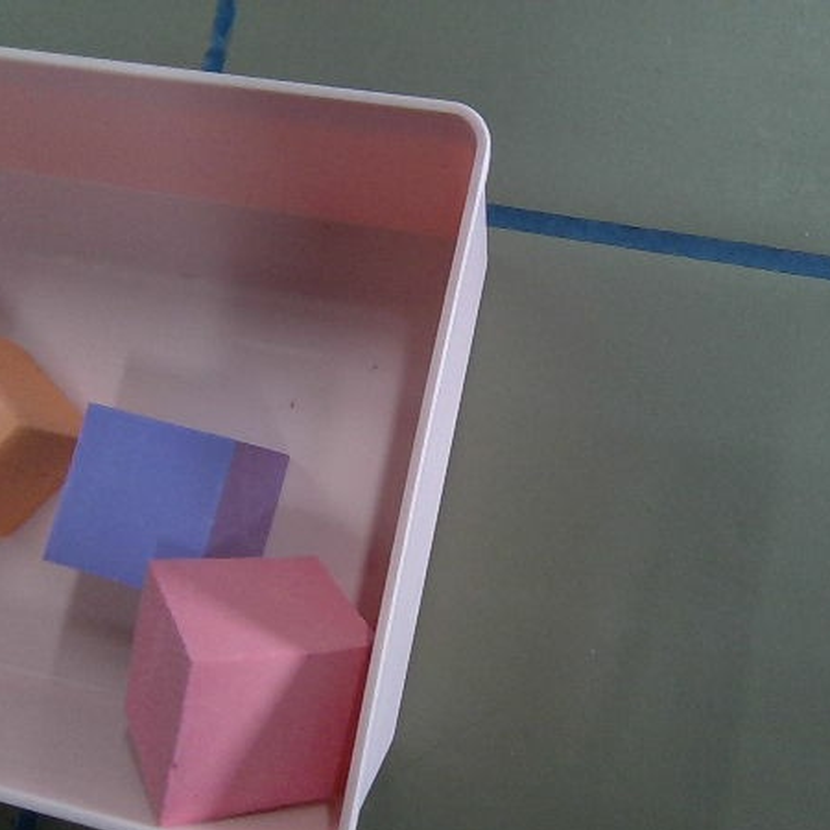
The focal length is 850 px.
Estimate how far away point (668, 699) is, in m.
0.344
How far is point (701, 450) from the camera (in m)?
0.353
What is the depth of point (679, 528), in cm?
35.1
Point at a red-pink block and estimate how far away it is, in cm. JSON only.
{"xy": [251, 646], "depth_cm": 26.1}
